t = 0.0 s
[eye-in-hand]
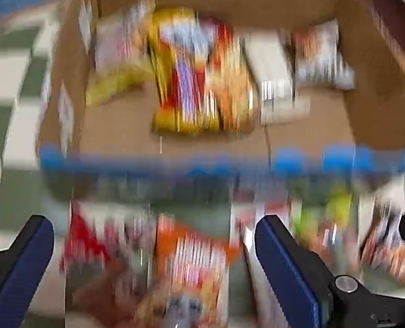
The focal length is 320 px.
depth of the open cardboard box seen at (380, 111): 33 centimetres.
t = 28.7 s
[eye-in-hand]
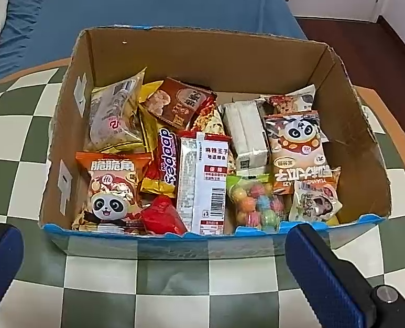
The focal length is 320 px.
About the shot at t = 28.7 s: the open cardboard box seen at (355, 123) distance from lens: 37 centimetres.
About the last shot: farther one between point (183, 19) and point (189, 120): Point (183, 19).
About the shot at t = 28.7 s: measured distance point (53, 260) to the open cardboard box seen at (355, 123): 39 centimetres.
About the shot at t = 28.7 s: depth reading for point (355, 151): 37 centimetres.
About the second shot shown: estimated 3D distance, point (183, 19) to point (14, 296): 107 centimetres.
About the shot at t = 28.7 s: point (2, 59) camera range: 97 centimetres.
